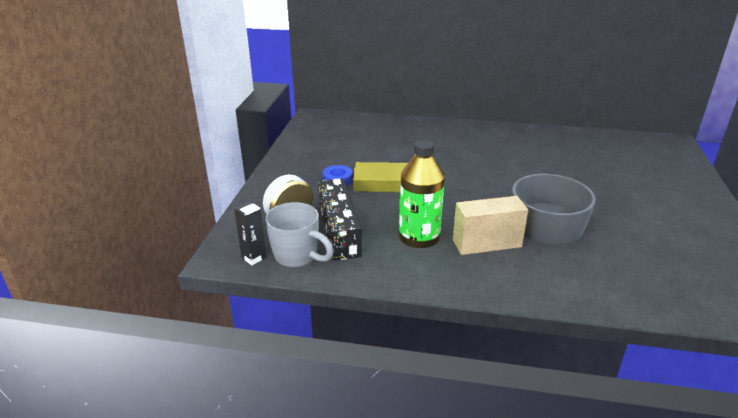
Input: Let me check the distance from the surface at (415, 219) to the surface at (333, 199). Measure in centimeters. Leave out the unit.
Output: 15
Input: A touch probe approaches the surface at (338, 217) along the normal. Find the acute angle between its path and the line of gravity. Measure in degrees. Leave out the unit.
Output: 0
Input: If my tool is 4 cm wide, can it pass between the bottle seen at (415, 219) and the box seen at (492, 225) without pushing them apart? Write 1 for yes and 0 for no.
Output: 0
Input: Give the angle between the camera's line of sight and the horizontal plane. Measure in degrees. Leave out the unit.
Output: 33
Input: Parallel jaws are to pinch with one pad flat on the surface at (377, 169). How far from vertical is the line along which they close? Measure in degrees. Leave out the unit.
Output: 0
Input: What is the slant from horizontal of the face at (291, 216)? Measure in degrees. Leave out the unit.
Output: 88
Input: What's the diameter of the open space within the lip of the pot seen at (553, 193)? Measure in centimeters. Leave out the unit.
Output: 13
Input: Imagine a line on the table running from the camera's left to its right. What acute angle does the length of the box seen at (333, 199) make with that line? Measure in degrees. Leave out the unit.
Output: 78
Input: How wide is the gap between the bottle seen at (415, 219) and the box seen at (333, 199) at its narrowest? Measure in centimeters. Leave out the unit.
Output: 7
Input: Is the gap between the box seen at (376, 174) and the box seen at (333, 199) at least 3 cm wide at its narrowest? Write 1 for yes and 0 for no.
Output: 1
